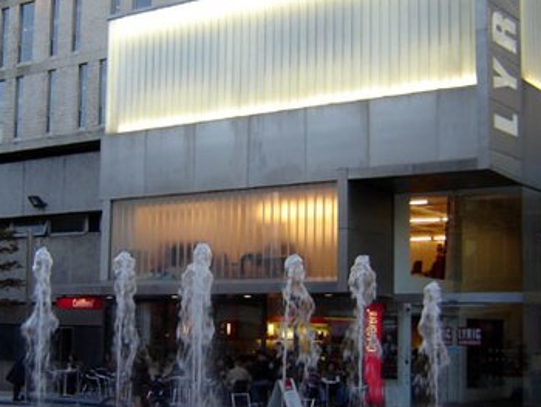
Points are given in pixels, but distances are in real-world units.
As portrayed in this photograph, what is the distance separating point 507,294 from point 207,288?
8483 mm

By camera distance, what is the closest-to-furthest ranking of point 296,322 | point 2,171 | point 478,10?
1. point 478,10
2. point 296,322
3. point 2,171

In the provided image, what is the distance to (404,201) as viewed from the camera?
2809cm

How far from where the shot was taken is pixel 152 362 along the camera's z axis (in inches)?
1266

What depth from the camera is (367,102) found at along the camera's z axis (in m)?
26.3

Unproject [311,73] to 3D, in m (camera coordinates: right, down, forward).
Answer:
(1.16, -3.69, 27.78)

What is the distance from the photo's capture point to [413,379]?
28.3 metres

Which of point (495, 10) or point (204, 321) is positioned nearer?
point (495, 10)

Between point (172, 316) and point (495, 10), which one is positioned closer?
point (495, 10)

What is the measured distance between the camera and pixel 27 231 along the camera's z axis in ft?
123

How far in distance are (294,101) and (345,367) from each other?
7.74 m

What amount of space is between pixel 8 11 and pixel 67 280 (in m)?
16.5

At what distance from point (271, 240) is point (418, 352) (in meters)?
5.66

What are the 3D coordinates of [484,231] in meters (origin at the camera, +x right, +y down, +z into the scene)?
(6.21, 0.82, 28.49)

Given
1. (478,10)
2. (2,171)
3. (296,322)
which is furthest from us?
(2,171)

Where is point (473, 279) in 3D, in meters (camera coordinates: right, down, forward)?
(5.89, 2.20, 28.37)

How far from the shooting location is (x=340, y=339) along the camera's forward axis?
2863 cm

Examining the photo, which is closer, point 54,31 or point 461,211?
point 461,211

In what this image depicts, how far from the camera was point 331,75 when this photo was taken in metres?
27.4

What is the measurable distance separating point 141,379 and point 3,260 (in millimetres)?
20010

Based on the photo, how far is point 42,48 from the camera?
44.2m

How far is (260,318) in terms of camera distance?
30891 millimetres

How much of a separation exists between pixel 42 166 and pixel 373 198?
15.5m
